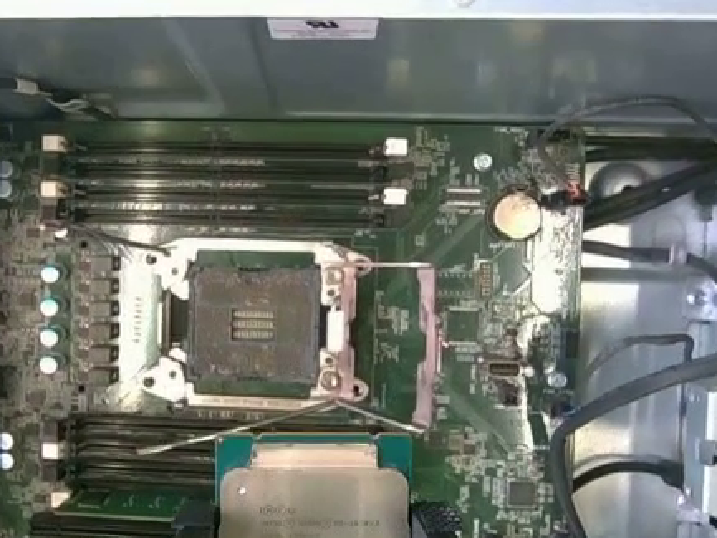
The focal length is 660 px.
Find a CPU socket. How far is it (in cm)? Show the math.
Position in the image: (264, 310)
Opposite edges: (253, 408), (261, 241)
Apparent size = sqrt((261 - 253)^2 + (408 - 241)^2) = 167 px
Actual size: about 7.6 cm
Distance from the camera = focal length * actual size / apparent size = 660 * 7.6 / 167 = 30.0 cm
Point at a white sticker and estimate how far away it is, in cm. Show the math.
Position in the image: (348, 32)
Opposite edges: (269, 28), (376, 28)
Apparent size = 376 - 269 = 107 px
Actual size: about 3.0 cm
Distance from the camera = focal length * actual size / apparent size = 660 * 3.0 / 107 = 18.5 cm
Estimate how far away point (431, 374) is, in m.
0.294
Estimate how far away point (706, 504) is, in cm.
20.7
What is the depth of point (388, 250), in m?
0.294
